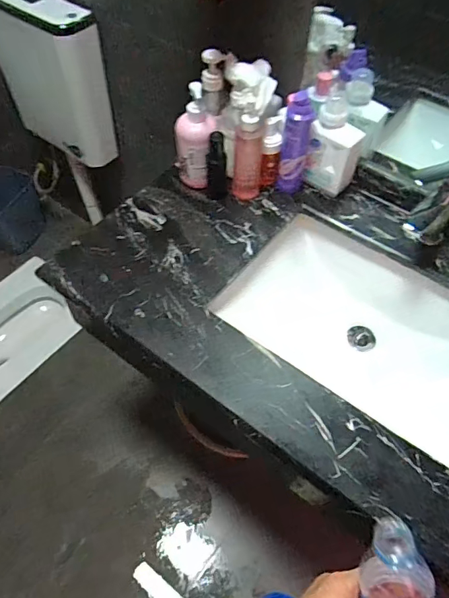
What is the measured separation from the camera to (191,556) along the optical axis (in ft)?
3.741

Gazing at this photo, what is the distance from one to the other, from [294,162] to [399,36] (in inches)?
19.71

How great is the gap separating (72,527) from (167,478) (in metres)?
0.261

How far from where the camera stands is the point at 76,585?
1074 mm

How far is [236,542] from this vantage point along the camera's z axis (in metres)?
1.157

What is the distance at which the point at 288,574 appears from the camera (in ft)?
3.631

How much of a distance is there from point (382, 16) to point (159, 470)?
126.5cm

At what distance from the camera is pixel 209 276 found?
0.743 metres

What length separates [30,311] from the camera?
1590 millimetres

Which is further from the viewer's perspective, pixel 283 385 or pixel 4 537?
pixel 4 537

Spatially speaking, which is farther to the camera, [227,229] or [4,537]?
[4,537]

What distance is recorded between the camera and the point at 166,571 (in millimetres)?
1125

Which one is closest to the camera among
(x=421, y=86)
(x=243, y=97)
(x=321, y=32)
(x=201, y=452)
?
(x=243, y=97)

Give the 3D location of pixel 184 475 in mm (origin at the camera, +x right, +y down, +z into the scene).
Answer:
(-110, 489, 1241)

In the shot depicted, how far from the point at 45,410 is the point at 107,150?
2.514 ft

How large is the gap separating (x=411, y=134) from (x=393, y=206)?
0.401 meters

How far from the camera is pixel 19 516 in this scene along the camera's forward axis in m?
1.110

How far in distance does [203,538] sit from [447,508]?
790 millimetres

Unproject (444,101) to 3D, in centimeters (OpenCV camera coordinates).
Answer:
(48.7, -43.9, 99.5)

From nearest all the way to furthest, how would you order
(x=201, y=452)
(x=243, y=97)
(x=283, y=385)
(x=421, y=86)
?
(x=283, y=385)
(x=243, y=97)
(x=421, y=86)
(x=201, y=452)

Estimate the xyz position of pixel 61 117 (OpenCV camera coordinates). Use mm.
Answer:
(-433, -482, 1192)

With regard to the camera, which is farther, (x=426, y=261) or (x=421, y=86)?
(x=421, y=86)

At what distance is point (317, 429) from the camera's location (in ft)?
1.959
